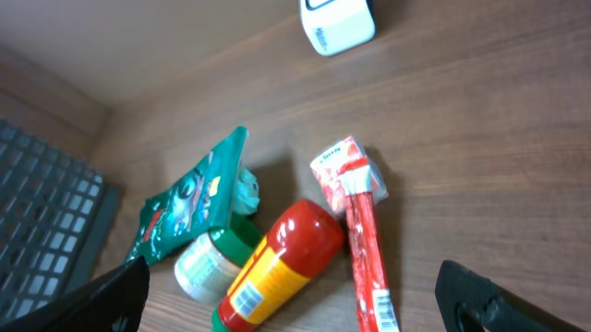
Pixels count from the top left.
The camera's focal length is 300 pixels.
- Please estimate the fingertips' distance from the green packet. A rough figure will do.
- 30 cm
